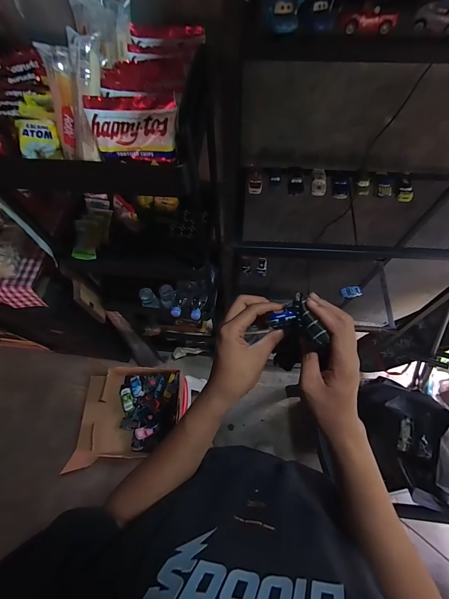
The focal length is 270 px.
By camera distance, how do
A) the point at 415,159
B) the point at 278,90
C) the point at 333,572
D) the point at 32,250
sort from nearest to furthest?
the point at 333,572, the point at 278,90, the point at 415,159, the point at 32,250

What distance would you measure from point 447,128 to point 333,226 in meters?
0.341

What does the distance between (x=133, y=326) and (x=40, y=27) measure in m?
0.869

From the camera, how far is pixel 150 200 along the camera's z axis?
74.8cm

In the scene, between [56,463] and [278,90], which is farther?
[56,463]

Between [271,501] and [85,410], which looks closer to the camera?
[271,501]

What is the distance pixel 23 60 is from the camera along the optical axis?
1.584 feet

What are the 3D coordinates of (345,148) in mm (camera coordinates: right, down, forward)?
(287, -359, 653)

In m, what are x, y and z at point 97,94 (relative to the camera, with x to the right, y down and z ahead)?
(-0.179, -0.289, 0.386)

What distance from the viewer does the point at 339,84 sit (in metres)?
0.549

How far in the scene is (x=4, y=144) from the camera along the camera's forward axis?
0.418m

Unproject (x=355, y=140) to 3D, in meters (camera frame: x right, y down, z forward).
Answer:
(0.302, -0.366, 0.633)

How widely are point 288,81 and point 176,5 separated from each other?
0.232 m

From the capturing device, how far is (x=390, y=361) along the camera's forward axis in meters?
1.330

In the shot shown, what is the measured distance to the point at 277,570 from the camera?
214 millimetres

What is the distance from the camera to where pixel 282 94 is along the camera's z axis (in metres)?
0.567

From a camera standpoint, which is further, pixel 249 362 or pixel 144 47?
pixel 144 47

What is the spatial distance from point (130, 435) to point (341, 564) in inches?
32.82

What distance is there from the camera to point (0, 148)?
41.5 centimetres

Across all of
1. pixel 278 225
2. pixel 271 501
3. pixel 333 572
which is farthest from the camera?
pixel 278 225

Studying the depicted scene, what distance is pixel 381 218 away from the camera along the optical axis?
0.861 m

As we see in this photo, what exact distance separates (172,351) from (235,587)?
1234 millimetres

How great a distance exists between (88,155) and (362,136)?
577 millimetres
